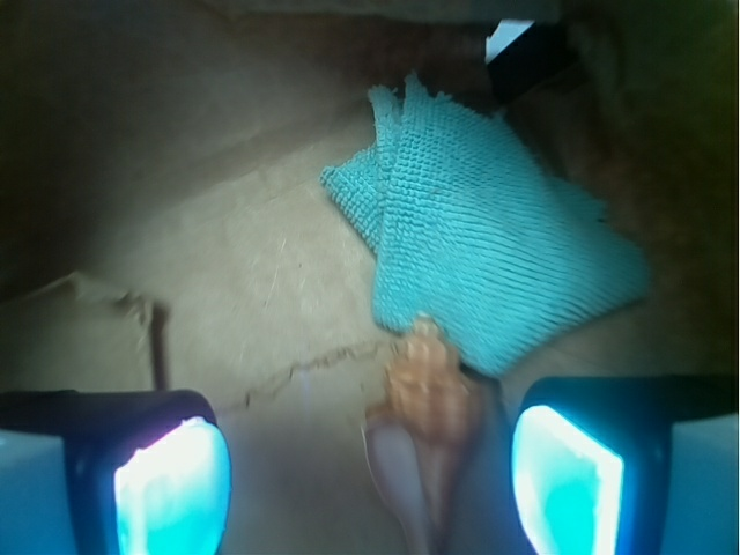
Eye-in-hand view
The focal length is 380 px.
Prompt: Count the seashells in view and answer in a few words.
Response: One seashell

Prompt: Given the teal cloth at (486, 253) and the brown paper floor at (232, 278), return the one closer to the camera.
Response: The teal cloth.

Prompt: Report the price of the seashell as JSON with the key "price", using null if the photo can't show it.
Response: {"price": null}

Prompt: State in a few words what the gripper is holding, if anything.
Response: Nothing, it's empty

